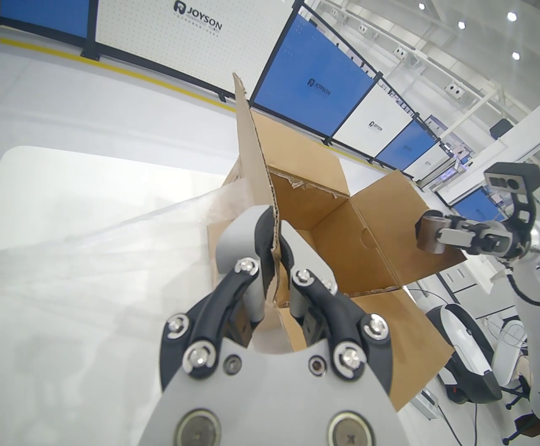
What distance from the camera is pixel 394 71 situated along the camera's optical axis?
455.0 centimetres

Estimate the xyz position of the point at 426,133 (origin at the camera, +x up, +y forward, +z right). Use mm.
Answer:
(1741, 3753, 2926)

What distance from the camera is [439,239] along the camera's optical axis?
282 mm

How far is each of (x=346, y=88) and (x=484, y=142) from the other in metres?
5.060

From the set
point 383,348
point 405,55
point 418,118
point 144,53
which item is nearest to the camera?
point 383,348

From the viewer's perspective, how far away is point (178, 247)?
36.3cm

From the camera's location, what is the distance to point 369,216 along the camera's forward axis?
450mm

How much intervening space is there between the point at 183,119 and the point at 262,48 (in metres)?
1.120

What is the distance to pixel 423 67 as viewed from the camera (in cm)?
449.3

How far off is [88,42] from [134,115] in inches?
33.26

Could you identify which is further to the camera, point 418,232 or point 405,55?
point 405,55

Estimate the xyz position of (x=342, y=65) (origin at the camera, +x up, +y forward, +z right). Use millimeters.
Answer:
(1898, 2338, 802)

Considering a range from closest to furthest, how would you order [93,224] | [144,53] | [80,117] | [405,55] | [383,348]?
1. [383,348]
2. [93,224]
3. [80,117]
4. [144,53]
5. [405,55]

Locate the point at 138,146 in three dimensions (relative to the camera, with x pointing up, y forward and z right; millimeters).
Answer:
(497, 1265, -885)

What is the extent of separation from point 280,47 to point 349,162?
1.914 m

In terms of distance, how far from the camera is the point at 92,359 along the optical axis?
0.225 meters

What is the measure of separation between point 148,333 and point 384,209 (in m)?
0.475

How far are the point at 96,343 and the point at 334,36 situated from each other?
9.666 feet

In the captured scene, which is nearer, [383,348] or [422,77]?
[383,348]

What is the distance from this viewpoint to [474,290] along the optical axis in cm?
225.2

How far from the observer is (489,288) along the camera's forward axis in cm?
122.4

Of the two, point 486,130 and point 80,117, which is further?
point 486,130

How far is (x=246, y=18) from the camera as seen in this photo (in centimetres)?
170.3
